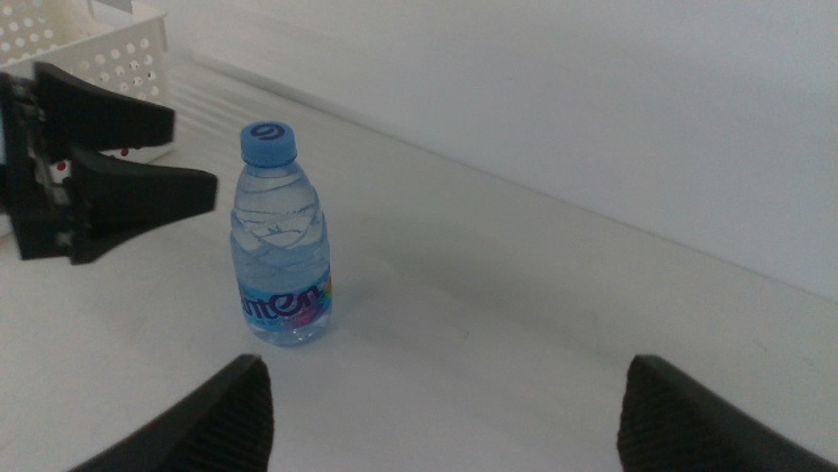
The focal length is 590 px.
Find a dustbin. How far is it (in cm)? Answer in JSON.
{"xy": [98, 46], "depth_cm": 50.3}
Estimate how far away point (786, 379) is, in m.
0.43
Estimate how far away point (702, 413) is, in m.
0.09
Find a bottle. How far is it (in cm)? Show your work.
Location: (282, 249)
Edge pixels: (231, 239), (327, 227)
Size in pixels = sqrt((327 - 231)^2 + (239 - 227)^2) = 97 px
True size: about 6.2 cm
Depth = focal length * true size / size in pixels = 590 * 6.2 / 97 = 37.7 cm
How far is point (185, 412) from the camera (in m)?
0.09
